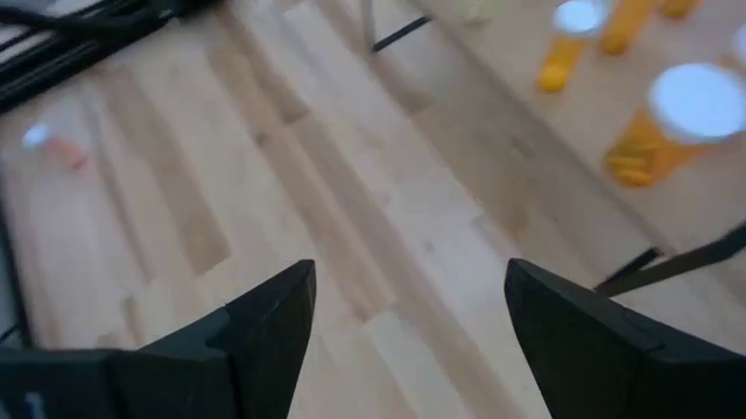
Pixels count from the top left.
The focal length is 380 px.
lateral delta fingertips to the white cap at (695,93)
I need it in cm. Number only. Count right as positive. Answer: +15.4
in gripper frame, up/down to the white cap at (695,93) in cm? Number only. Count up as positive. Answer: +4.5
How far should the end effector advance along its axis to be level with the white cap at (695,93) in cm? Number only. Answer: 10.7
